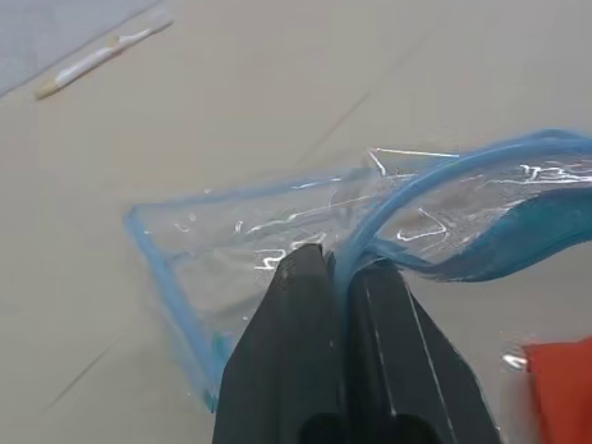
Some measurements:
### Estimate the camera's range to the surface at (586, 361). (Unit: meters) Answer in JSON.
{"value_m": 0.181}

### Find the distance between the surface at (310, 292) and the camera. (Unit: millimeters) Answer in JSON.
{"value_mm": 74}

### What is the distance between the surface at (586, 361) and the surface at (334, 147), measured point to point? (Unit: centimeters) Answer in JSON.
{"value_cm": 23.3}

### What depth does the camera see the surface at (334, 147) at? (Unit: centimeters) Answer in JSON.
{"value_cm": 37.4}

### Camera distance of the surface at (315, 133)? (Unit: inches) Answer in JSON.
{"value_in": 15.6}

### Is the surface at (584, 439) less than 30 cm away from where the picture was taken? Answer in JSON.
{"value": true}

